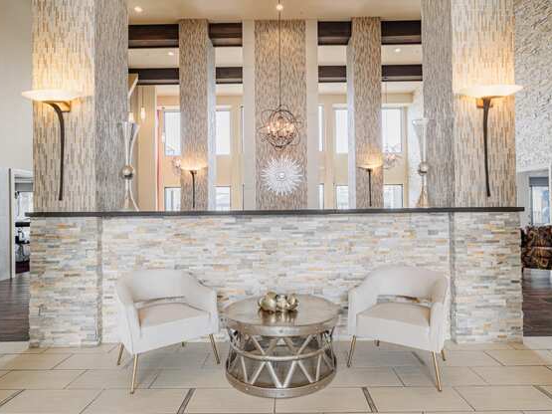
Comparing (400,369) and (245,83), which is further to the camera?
(245,83)

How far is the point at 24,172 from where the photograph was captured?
757 centimetres

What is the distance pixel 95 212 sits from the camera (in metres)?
3.43

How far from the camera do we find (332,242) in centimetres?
347

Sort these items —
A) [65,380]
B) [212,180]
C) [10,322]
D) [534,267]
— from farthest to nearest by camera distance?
1. [212,180]
2. [534,267]
3. [10,322]
4. [65,380]

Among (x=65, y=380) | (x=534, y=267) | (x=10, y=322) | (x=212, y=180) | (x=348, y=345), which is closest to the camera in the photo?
(x=65, y=380)

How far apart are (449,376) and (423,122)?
2.34 metres

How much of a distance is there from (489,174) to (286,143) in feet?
13.7

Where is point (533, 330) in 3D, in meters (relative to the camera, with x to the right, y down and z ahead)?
(2.50, 1.20, 3.65)

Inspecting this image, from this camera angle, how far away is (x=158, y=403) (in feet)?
7.89

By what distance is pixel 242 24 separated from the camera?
7457 mm

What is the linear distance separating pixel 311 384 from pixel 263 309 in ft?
1.94

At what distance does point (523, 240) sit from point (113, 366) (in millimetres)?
6843

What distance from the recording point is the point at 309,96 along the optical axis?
719cm

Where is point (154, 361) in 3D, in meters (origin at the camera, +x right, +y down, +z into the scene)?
(-0.96, 1.23, 3.04)

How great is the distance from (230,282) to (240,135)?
30.7 feet

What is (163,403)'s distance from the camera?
94.7 inches

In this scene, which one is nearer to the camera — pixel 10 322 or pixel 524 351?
pixel 524 351

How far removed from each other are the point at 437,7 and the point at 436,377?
3345 mm

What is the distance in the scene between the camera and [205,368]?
2889 mm

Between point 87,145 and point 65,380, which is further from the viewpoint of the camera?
point 87,145

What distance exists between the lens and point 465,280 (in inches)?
132

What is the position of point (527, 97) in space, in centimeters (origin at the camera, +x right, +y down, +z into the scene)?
(489, -214, 732)
